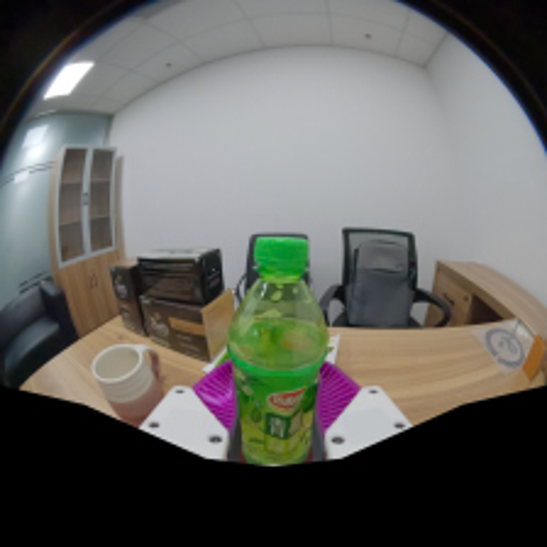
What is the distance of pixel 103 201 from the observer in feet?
5.20

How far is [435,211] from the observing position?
1.19 metres

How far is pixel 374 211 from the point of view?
1.31 m

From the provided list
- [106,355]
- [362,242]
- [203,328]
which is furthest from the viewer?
[362,242]

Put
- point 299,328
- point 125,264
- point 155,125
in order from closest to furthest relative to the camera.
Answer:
point 299,328 → point 125,264 → point 155,125

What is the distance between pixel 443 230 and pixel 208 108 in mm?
2107

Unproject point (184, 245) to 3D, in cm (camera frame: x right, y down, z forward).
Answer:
(-76.2, -22.7, 168.0)

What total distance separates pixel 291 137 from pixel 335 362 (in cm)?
146.4

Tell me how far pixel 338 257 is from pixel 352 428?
1458 millimetres

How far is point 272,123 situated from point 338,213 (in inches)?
32.45

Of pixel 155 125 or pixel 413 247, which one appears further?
pixel 155 125

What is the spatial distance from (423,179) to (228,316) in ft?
5.22

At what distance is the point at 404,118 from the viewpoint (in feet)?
3.39

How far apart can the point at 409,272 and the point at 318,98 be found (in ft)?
4.40

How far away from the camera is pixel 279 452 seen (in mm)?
104

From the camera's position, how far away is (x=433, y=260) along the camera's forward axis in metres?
1.28

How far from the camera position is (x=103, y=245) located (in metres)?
1.67

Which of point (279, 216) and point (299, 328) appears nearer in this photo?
point (299, 328)

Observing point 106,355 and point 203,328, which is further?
point 203,328

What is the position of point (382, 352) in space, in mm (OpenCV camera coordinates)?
(182, 137, 311)

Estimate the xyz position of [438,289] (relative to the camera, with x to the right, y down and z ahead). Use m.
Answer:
(0.969, 0.101, 0.983)

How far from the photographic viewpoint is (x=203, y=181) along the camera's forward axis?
150.0cm

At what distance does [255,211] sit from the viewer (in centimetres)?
148.5
